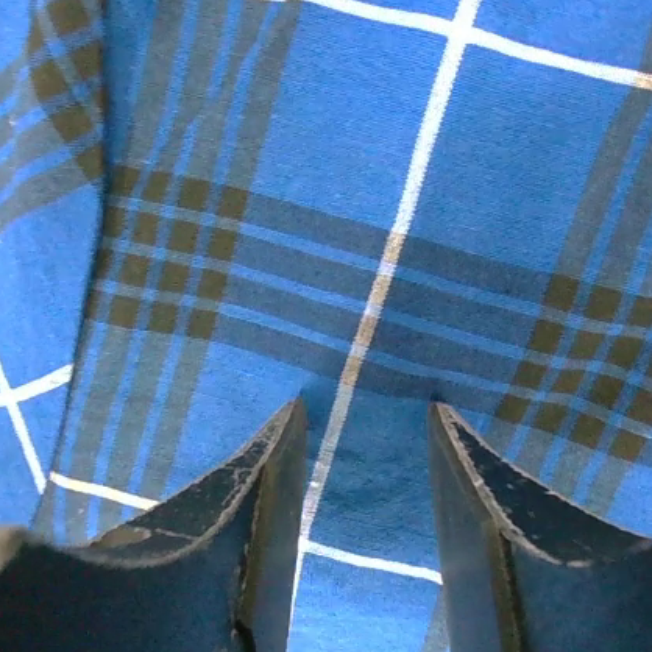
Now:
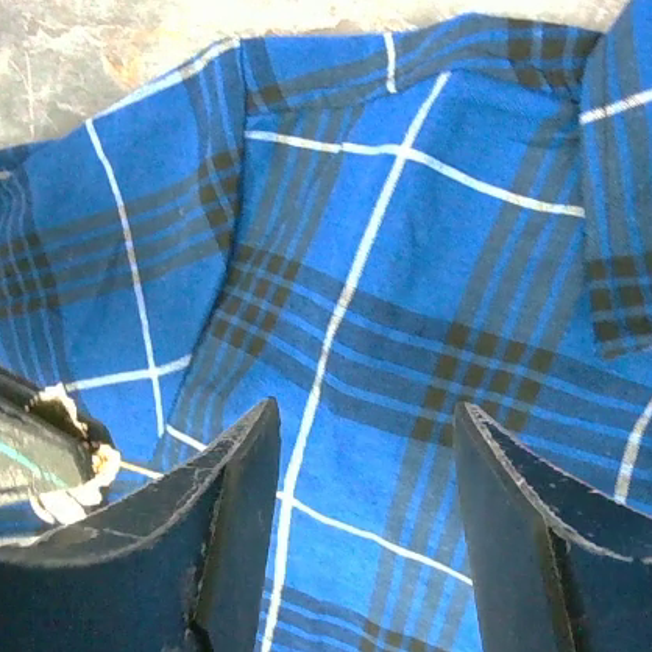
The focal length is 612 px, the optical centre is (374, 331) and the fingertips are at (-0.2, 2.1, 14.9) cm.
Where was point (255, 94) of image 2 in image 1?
out of view
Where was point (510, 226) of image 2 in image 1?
[637, 126]
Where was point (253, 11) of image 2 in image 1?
out of view
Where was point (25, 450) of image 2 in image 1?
out of view
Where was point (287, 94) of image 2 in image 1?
out of view
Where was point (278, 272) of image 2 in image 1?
[205, 206]
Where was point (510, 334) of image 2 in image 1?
[640, 288]
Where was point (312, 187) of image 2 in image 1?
[242, 62]
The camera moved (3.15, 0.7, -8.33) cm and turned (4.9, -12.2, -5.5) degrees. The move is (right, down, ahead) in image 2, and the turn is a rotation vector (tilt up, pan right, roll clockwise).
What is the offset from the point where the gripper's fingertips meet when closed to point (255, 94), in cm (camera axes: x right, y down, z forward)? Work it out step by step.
Same point in image 1: out of view, so can't triangulate
Depth by eye ≈ 22.5 cm
Right of the camera = (x - centre x) * depth / focal length = (255 - 374) * 22.5 / 612 = -4.4 cm
Down from the camera = (y - centre y) * depth / focal length = (94 - 331) * 22.5 / 612 = -8.7 cm
From the fingertips = (right, down, depth) - fingertips = (-4.4, -8.7, 22.5) - (-0.2, 2.1, 14.9) = (-4.2, -10.8, 7.6) cm
Is that point where the fingertips would close? no
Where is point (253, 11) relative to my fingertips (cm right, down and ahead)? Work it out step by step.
Same point in image 1: out of view, so can't triangulate
Depth by eye ≈ 23.7 cm
Right of the camera = (x - centre x) * depth / focal length = (253 - 374) * 23.7 / 612 = -4.7 cm
Down from the camera = (y - centre y) * depth / focal length = (11 - 331) * 23.7 / 612 = -12.4 cm
From the fingertips = (right, down, depth) - fingertips = (-4.7, -12.4, 23.7) - (-0.2, 2.1, 14.9) = (-4.5, -14.5, 8.8) cm
Is that point where the fingertips would close? no
